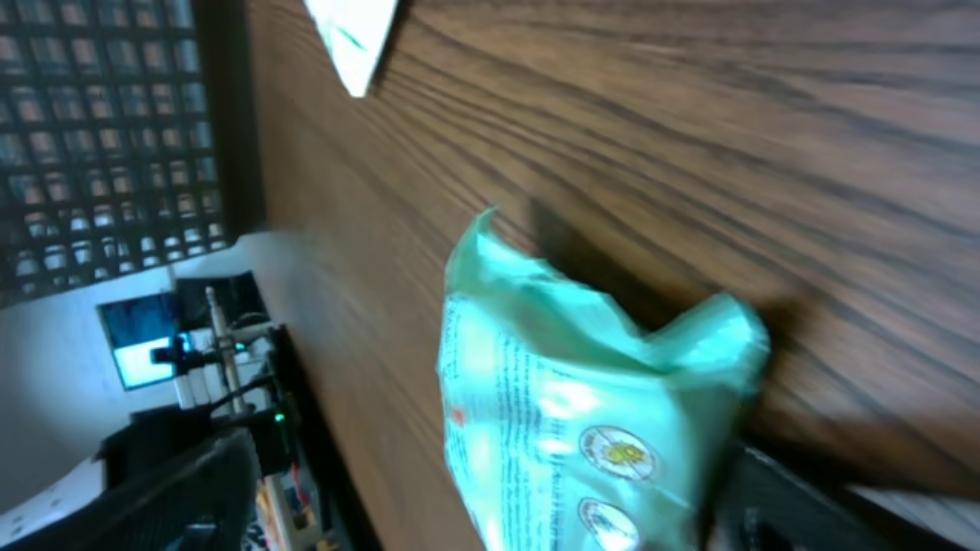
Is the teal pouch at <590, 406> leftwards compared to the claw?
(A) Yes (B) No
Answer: (B) No
